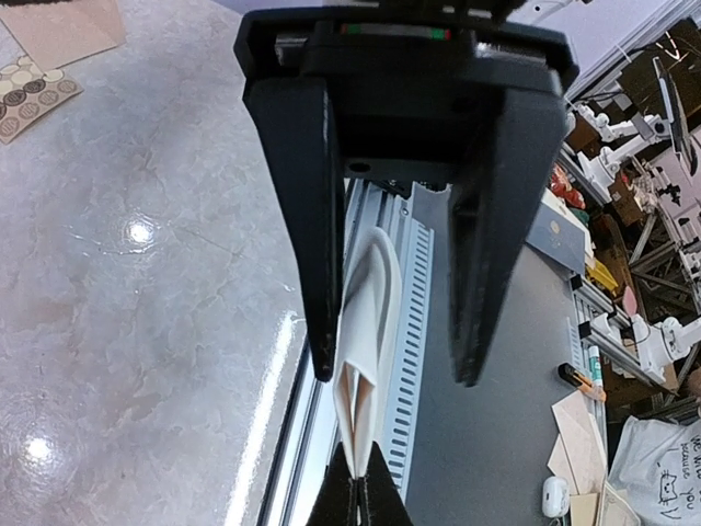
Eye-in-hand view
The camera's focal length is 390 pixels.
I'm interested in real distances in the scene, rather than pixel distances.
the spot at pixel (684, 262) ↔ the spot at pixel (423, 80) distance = 327.6 cm
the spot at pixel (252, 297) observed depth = 33.8 cm
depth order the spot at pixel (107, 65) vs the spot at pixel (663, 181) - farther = The spot at pixel (663, 181)
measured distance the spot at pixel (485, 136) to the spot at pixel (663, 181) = 479.9 cm
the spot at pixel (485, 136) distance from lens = 9.7 cm
